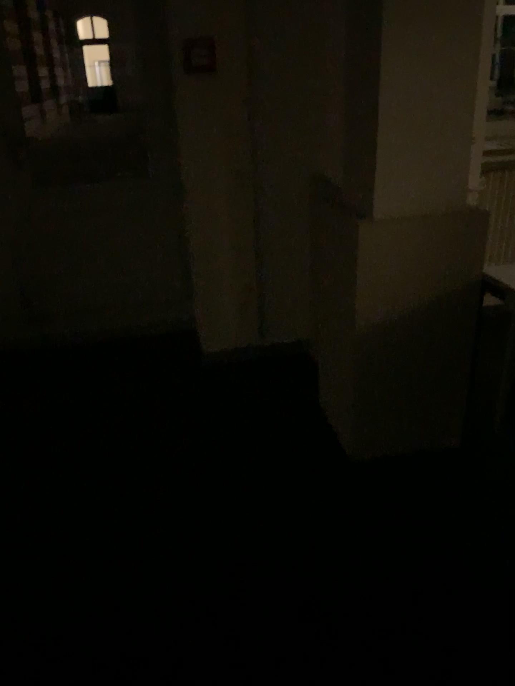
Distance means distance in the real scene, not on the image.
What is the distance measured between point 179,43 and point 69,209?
1.13 meters

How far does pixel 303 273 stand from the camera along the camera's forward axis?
3.03 metres

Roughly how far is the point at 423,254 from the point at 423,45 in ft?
2.16

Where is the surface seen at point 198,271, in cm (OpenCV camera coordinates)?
(-30, -34, 298)

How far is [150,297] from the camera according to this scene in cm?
344

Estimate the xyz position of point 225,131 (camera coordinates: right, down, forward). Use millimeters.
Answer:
(-141, -928, 2615)

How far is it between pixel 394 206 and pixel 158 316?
1.91 metres

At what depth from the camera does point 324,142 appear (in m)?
2.74

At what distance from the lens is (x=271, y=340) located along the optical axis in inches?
126

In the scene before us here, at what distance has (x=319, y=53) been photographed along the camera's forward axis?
260 centimetres

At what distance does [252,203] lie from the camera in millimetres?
2838

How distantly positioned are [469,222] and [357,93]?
595mm

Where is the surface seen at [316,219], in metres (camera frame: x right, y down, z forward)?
(0.30, -0.58, 2.88)

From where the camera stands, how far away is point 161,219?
128 inches

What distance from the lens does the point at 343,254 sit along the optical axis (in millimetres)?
2154

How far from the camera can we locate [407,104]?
184 centimetres
